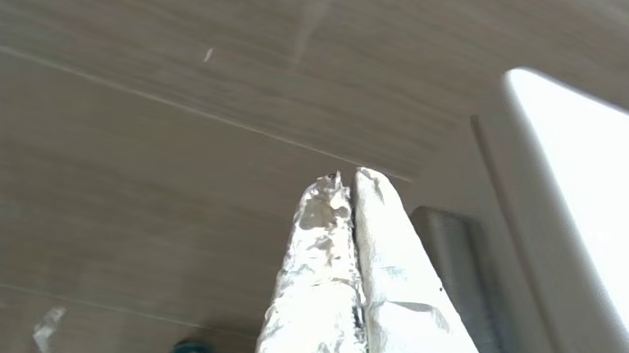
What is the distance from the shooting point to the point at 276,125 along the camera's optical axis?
16.62 inches

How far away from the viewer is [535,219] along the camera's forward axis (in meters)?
0.215

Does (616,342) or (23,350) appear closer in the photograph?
(616,342)

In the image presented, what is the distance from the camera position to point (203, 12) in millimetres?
356

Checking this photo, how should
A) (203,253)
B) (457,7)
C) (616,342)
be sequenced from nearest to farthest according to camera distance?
(616,342) → (457,7) → (203,253)

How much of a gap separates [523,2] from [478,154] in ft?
0.510

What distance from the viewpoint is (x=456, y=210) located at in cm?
26.6

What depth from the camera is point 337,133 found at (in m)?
0.430

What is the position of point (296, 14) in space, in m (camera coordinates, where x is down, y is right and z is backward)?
(-0.107, -0.012, -0.361)

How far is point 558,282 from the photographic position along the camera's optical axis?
195 millimetres

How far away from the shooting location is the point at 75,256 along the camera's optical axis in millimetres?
527

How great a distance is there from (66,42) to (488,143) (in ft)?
0.938

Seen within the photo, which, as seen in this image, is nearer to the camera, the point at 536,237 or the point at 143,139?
the point at 536,237

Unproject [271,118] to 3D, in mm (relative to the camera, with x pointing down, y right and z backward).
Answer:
(-44, -33, -417)

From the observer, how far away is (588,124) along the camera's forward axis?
267 mm

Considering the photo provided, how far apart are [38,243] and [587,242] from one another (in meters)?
0.492

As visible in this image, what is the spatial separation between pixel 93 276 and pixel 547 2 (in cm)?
48.7

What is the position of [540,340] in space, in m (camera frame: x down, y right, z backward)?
(0.061, 0.084, -0.195)

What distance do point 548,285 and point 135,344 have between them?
575 millimetres

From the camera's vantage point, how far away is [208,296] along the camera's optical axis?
0.582m

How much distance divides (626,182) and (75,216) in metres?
0.440

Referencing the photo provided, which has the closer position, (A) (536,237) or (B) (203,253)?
(A) (536,237)

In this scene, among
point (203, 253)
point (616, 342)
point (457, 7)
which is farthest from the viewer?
point (203, 253)
